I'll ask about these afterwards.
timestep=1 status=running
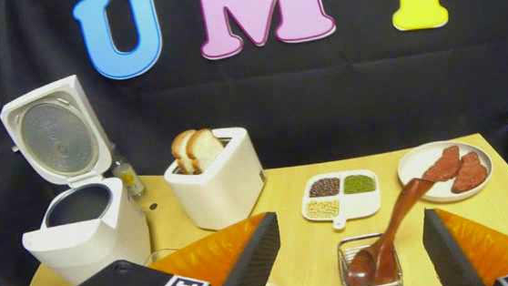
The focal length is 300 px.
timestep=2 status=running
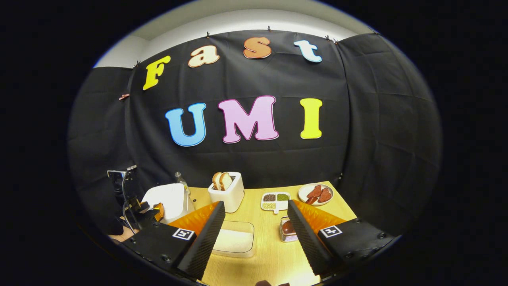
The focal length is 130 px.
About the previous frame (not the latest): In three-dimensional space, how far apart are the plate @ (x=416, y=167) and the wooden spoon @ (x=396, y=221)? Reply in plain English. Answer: The segment joining the plate @ (x=416, y=167) and the wooden spoon @ (x=396, y=221) has a length of 0.303 meters.
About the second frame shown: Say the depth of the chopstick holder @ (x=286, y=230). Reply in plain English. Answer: Looking through the camera, the chopstick holder @ (x=286, y=230) is about 0.337 meters away.
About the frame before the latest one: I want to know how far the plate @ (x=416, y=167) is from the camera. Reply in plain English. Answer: Seen from the camera, the plate @ (x=416, y=167) lies at a depth of 0.561 meters.
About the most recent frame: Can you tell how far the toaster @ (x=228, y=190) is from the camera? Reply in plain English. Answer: The toaster @ (x=228, y=190) is at a depth of 0.532 meters.
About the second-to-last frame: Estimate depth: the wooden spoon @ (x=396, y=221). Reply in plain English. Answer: The depth at the wooden spoon @ (x=396, y=221) is 0.318 meters.
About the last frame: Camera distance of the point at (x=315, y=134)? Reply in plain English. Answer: The z-distance from the camera to the point at (x=315, y=134) is 0.800 meters.
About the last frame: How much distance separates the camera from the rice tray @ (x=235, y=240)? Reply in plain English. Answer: Judging by eye, the rice tray @ (x=235, y=240) is 0.336 meters from the camera.
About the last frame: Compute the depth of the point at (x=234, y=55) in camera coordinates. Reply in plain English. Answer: From the lens, the point at (x=234, y=55) is about 0.676 meters away.
